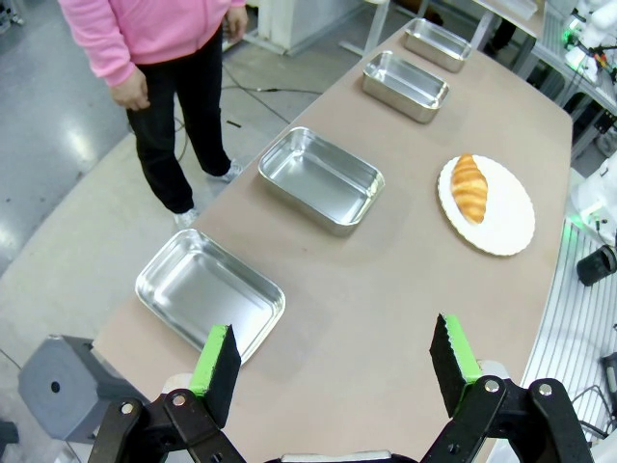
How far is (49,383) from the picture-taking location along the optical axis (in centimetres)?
74.2

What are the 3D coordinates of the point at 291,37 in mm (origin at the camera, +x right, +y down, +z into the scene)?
(-107, -1279, 1996)

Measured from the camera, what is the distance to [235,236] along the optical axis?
53.2cm

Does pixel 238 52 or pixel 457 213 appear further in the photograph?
pixel 238 52

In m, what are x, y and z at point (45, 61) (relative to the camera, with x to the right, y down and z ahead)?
(-2.073, -1.384, 1.943)

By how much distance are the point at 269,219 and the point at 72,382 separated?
0.75 metres

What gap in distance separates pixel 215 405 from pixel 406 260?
0.48 metres

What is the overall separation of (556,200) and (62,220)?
1.98 metres

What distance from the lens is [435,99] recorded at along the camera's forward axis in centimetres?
71.7

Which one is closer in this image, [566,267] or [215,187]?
[566,267]

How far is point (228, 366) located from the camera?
0.12 metres

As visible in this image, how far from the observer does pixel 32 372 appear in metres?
0.75

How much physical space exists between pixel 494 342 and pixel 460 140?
427 millimetres

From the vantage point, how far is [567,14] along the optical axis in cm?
132.9

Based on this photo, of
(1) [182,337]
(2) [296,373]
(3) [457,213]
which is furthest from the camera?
(3) [457,213]

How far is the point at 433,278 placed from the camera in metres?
0.54

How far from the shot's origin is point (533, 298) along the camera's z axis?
0.54 m

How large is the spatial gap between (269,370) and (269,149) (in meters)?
0.34

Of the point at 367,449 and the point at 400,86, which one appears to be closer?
the point at 367,449

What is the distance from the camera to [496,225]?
0.60m

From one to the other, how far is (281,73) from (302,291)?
1.87 metres

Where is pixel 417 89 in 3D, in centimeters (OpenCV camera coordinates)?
(25.5, -34.3, 73.9)

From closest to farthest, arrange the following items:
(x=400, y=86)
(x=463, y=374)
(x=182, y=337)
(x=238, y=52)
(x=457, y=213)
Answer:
1. (x=463, y=374)
2. (x=182, y=337)
3. (x=457, y=213)
4. (x=400, y=86)
5. (x=238, y=52)
